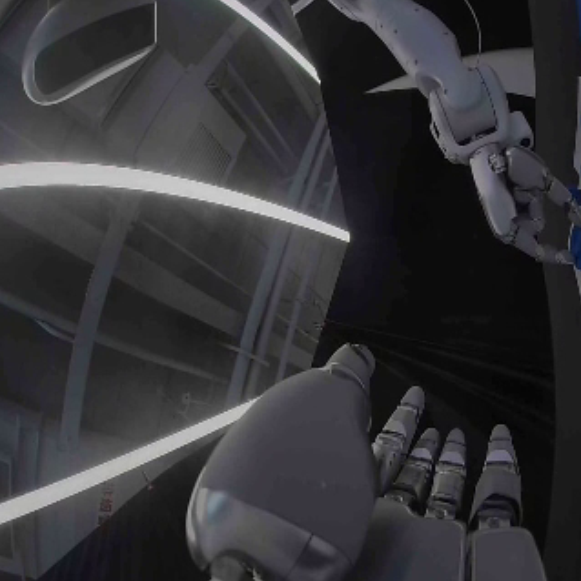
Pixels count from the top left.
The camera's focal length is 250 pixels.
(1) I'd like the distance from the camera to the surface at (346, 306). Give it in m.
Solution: 1.604 m
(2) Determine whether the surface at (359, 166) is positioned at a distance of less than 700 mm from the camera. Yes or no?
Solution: no
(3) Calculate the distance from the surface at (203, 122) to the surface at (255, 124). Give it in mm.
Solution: 576 mm
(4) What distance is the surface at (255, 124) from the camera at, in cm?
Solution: 261.2 cm
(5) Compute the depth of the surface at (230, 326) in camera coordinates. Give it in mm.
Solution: 2414 mm
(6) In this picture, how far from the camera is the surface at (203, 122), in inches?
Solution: 92.4 in
